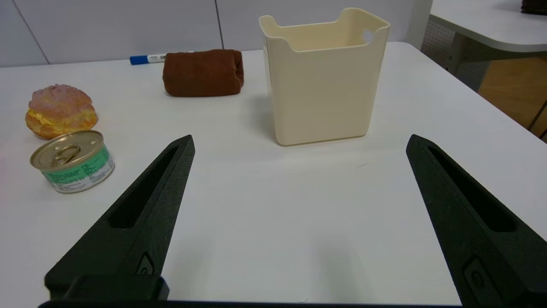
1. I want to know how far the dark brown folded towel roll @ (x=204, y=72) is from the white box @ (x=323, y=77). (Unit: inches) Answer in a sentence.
Taking depth into account, the dark brown folded towel roll @ (x=204, y=72) and the white box @ (x=323, y=77) are 8.6 inches apart.
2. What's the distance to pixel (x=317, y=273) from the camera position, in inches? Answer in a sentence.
Seen from the camera, pixel (x=317, y=273) lies at a depth of 7.9 inches.
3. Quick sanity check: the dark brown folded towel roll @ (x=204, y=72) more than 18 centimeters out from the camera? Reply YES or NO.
YES.
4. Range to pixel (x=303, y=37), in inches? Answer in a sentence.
From where the picture was taken, pixel (x=303, y=37) is about 13.1 inches away.
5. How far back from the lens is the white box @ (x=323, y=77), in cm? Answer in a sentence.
From the lens, the white box @ (x=323, y=77) is about 27.0 centimeters away.
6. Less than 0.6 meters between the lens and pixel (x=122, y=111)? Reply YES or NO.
YES.
